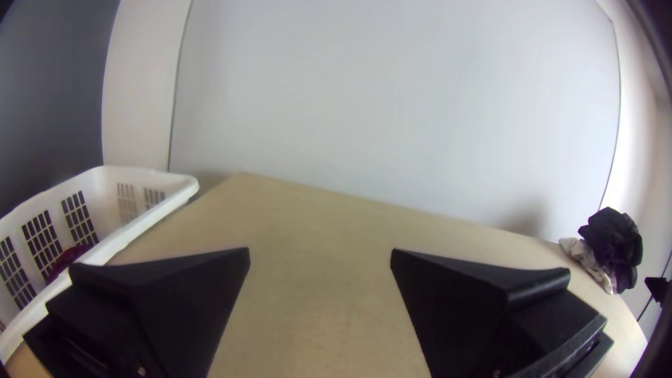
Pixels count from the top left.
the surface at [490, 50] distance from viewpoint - 47 centimetres
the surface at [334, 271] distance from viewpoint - 31 centimetres
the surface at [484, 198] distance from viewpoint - 64 centimetres
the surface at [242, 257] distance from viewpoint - 10 centimetres
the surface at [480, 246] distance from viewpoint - 42 centimetres
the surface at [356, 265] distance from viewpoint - 32 centimetres
